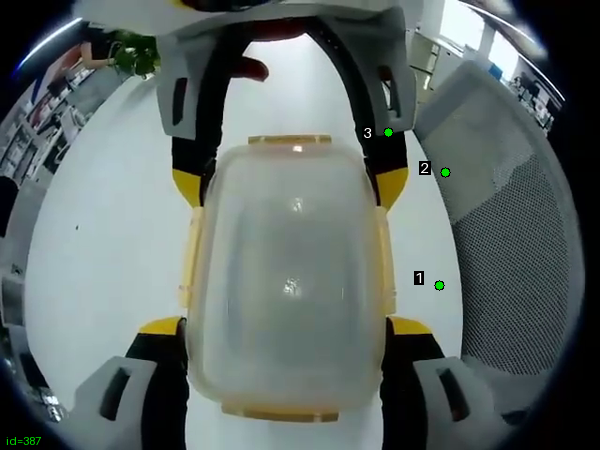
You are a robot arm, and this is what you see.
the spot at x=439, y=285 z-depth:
15.7 cm
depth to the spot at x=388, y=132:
8.2 cm
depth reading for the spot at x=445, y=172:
22.2 cm
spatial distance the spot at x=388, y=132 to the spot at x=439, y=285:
16.6 cm
